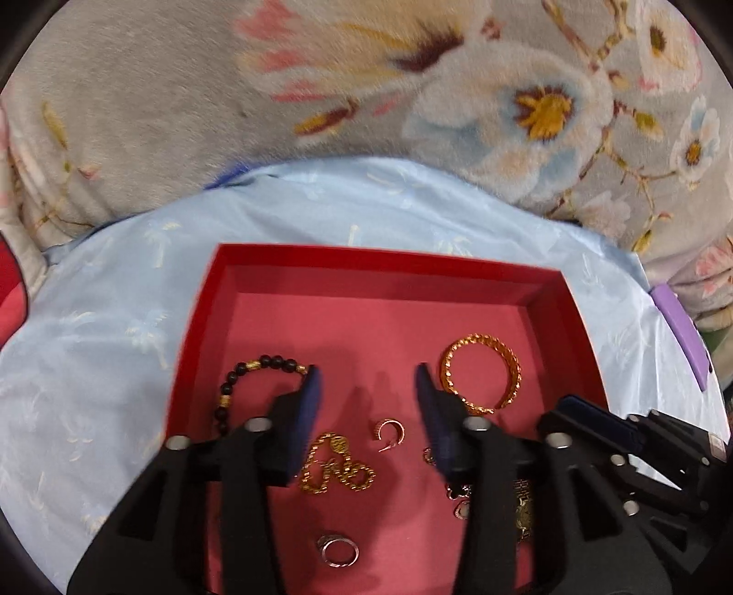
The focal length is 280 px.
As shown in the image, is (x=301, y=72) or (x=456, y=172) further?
(x=456, y=172)

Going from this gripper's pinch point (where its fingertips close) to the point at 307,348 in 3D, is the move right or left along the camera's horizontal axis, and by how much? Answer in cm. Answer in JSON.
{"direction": "left", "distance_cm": 3.7}

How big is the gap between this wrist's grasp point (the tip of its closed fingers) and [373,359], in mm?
43

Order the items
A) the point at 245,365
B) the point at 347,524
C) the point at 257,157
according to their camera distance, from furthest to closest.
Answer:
the point at 257,157 → the point at 245,365 → the point at 347,524

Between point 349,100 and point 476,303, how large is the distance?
0.188m

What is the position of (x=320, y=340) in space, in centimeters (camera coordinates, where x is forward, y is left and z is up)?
(17.6, 2.9, -2.7)

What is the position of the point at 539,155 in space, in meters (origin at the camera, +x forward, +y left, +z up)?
(0.222, -0.177, 0.145)

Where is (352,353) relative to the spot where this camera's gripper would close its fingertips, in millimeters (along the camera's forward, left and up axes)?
(44, 9, -1)

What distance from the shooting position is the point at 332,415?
0.494 ft

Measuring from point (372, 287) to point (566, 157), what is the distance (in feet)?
0.842

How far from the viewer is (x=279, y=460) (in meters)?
0.067

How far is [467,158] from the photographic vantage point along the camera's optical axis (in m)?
0.234

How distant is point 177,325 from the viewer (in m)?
0.174

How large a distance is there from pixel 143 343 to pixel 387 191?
0.766ft

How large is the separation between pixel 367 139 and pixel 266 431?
0.230 metres

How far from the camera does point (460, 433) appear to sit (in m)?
0.074

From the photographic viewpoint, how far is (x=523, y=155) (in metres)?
0.224

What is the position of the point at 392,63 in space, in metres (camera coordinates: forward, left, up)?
(0.153, -0.019, 0.171)

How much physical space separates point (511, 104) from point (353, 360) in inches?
9.59

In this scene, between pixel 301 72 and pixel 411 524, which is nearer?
pixel 411 524

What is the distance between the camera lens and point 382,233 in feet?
0.700

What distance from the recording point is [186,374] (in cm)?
11.3

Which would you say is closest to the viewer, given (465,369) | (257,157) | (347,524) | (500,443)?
(500,443)

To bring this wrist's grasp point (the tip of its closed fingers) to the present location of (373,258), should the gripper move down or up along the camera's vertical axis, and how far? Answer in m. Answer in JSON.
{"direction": "up", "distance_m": 0.058}

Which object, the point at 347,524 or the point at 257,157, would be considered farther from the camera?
the point at 257,157

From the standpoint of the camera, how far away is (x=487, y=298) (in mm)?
202

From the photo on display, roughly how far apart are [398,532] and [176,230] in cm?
28.3
